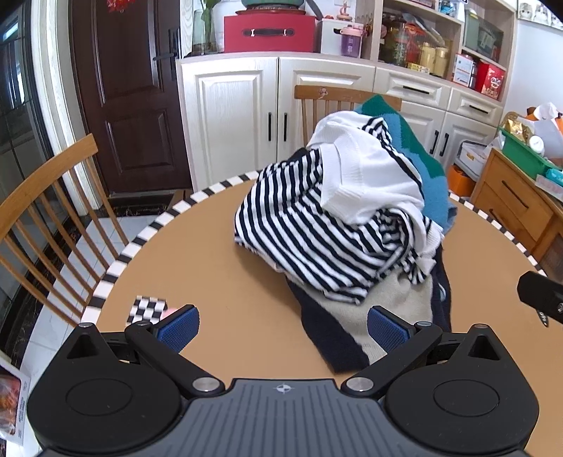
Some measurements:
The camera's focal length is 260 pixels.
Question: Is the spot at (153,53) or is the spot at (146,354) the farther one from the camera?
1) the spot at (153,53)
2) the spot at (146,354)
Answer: 1)

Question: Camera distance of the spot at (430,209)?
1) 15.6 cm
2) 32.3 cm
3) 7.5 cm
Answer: 2)

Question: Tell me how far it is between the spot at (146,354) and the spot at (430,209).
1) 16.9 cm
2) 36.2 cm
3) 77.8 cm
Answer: 2)

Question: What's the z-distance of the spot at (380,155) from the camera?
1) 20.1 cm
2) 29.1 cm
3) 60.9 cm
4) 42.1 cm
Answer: 2)

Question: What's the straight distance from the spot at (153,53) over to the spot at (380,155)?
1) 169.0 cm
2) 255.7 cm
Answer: 1)

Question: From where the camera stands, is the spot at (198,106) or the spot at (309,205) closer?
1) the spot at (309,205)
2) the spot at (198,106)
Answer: 1)

